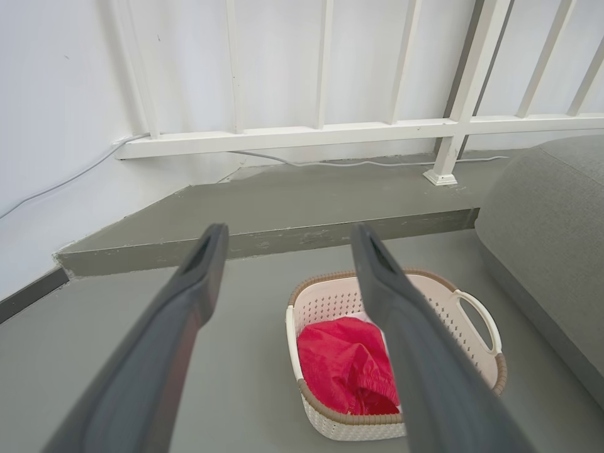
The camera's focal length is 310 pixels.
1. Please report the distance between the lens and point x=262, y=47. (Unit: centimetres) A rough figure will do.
83
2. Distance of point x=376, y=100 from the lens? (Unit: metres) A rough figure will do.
1.01
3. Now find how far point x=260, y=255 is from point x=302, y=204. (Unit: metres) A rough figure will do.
0.18
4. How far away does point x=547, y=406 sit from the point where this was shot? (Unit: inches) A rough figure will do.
20
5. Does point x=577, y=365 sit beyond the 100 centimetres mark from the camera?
Nope
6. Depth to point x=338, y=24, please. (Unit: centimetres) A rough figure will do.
84
